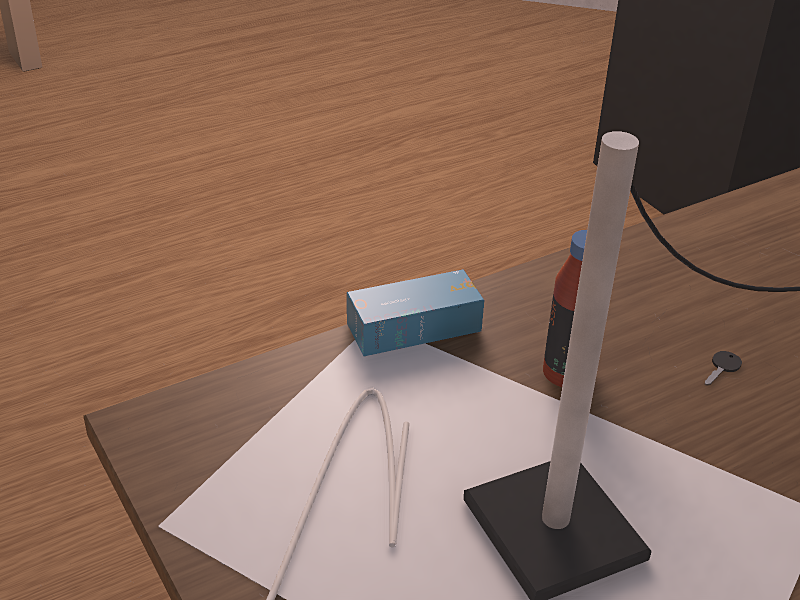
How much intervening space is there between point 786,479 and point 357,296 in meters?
0.415

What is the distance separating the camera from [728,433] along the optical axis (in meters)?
0.971

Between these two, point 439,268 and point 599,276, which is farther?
point 439,268

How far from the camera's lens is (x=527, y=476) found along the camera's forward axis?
0.903m

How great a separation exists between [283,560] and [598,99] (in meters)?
2.729

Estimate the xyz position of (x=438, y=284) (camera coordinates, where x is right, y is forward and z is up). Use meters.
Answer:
(0.037, 1.064, 0.015)

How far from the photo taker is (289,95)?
3.319 m

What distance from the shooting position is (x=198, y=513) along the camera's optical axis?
88.2 centimetres

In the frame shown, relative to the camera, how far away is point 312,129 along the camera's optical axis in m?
3.159

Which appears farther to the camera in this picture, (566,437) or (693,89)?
(693,89)

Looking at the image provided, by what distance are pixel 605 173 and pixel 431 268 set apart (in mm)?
1979

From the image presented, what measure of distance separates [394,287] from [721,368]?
1.045 ft

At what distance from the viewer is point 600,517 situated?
2.855 ft

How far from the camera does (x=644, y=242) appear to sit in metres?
1.202

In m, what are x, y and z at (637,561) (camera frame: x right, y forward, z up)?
(0.183, 0.847, -0.202)

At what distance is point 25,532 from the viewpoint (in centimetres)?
197.7

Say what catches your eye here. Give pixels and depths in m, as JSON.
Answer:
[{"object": "box", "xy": [414, 312], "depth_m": 1.029}]
